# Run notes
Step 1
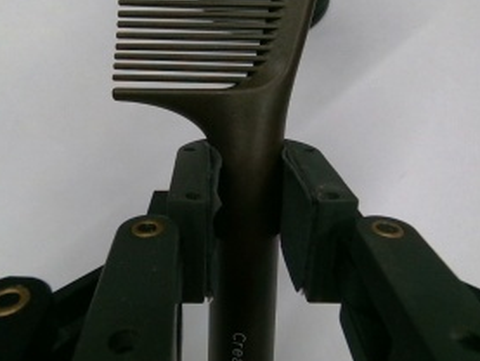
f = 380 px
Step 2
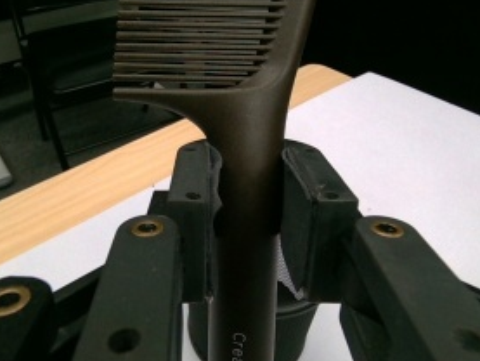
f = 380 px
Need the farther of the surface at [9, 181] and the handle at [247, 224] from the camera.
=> the surface at [9, 181]
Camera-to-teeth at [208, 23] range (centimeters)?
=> approximately 9.6 cm
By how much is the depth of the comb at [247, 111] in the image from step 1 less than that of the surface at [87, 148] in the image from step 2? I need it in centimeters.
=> 127.7 cm
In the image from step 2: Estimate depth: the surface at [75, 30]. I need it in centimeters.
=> approximately 117.0 cm
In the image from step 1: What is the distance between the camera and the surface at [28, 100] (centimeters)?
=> approximately 19.0 cm
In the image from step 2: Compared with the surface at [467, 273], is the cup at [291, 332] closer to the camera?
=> yes
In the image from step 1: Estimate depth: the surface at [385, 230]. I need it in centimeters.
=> approximately 7.5 cm
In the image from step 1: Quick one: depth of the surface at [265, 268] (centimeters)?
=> approximately 10.0 cm
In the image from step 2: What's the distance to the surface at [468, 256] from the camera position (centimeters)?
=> approximately 33.2 cm
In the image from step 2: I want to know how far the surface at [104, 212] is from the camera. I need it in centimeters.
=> approximately 33.9 cm
